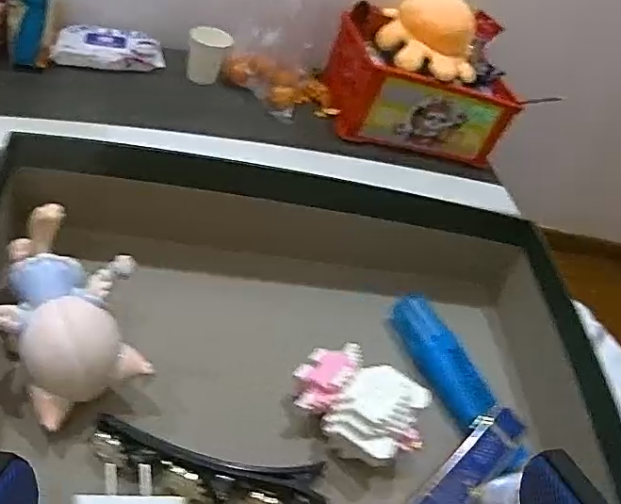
### What's the z-distance of the spot at pixel x=470, y=469 from the camera?
The camera sees the spot at pixel x=470, y=469 at a depth of 230 mm.

### What's the depth to the spot at pixel x=309, y=89?
By my estimate, the spot at pixel x=309, y=89 is 1089 mm from the camera.

### Which object, the spot at pixel x=293, y=74 or the spot at pixel x=305, y=400, has more distance to the camera?
Out of the spot at pixel x=293, y=74 and the spot at pixel x=305, y=400, the one further from the camera is the spot at pixel x=293, y=74.

### Could you estimate how far the spot at pixel x=212, y=228 is from the camera?
Looking through the camera, the spot at pixel x=212, y=228 is about 286 mm away.

### Which has more distance from the camera: the spot at pixel x=208, y=10 or the spot at pixel x=614, y=357?
Between the spot at pixel x=614, y=357 and the spot at pixel x=208, y=10, the one lying at greater depth is the spot at pixel x=208, y=10.

